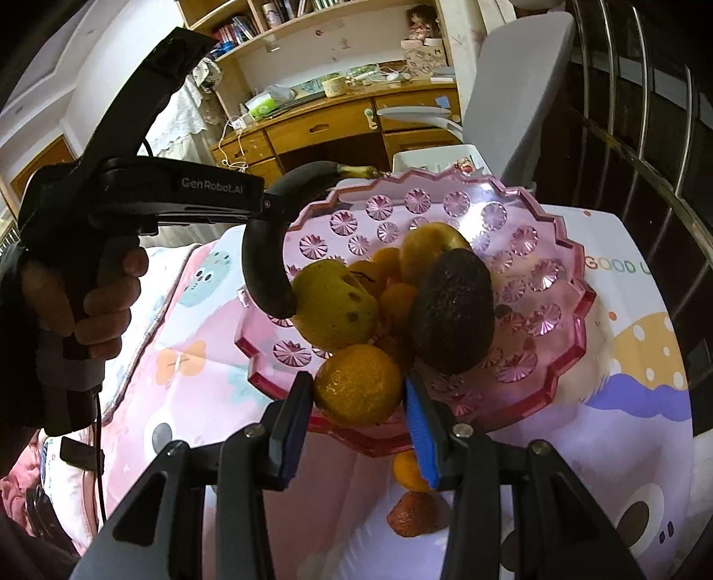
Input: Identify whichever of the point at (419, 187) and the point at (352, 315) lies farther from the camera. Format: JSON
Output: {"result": "point at (419, 187)"}
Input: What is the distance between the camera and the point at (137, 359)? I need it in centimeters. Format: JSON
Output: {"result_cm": 50.7}
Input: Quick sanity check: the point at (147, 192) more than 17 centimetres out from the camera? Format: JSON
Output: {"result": false}
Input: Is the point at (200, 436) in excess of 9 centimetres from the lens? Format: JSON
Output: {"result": true}
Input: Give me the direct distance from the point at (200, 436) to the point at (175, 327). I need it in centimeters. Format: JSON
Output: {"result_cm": 18.6}
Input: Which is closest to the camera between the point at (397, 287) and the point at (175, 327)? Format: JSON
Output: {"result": "point at (397, 287)"}
